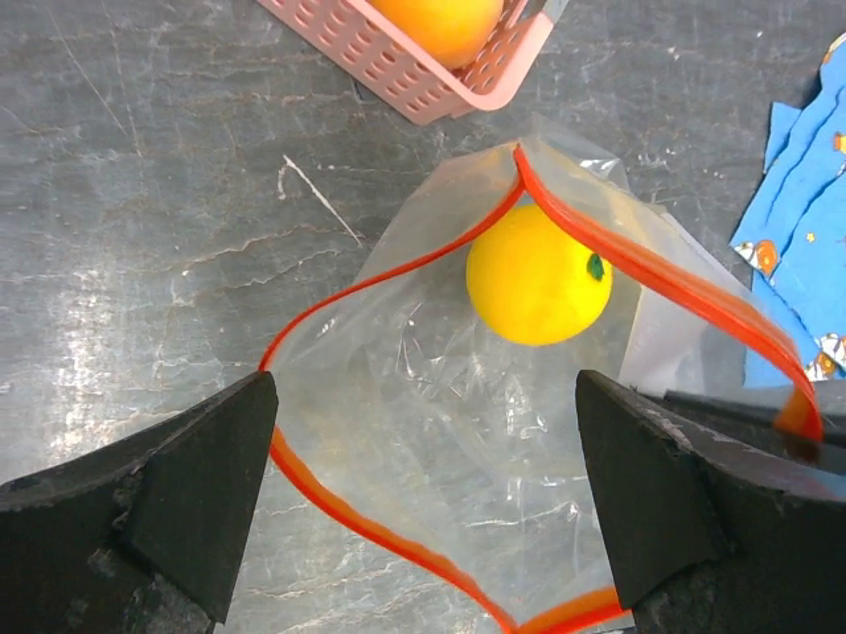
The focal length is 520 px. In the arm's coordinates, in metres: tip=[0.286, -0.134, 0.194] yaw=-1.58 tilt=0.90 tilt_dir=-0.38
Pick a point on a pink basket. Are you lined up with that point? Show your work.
Pink basket: at (348, 29)
Going straight down, the gripper lands at: (304, 331)
Gap right in the picture: about 0.015 m
Gap up in the picture: about 0.155 m
Picture right, in the arm's axes = (cos(yaw), sin(yaw)) = (cos(-1.58), sin(-1.58)) = (-0.009, -1.000)
Picture up, in the arm's axes = (-sin(yaw), cos(yaw)) = (1.000, -0.009)
Move = gap right * picture right + gap up * picture up = 0.015 * (-0.009, -1.000) + 0.155 * (1.000, -0.009) = (0.155, -0.016) m
New position = tip + move = (0.286, -0.134) + (0.155, -0.016) = (0.441, -0.150) m
Distance to move = sqrt(0.155^2 + (-0.016)^2) = 0.156 m
Lined up (within 0.02 m)? 0.156 >= 0.02, so no
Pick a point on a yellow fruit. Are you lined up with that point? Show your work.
Yellow fruit: at (538, 287)
Going straight down, the gripper lands at: (304, 331)
Gap right in the picture: about 0.103 m
Gap up in the picture: about 0.026 m
Picture right, in the arm's axes = (cos(yaw), sin(yaw)) = (cos(-1.58), sin(-1.58)) = (-0.009, -1.000)
Picture up, in the arm's axes = (-sin(yaw), cos(yaw)) = (1.000, -0.009)
Move = gap right * picture right + gap up * picture up = 0.103 * (-0.009, -1.000) + 0.026 * (1.000, -0.009) = (0.025, -0.103) m
New position = tip + move = (0.286, -0.134) + (0.025, -0.103) = (0.311, -0.237) m
Distance to move = sqrt(0.025^2 + (-0.103)^2) = 0.106 m
Lined up (within 0.02 m)? 0.106 >= 0.02, so no
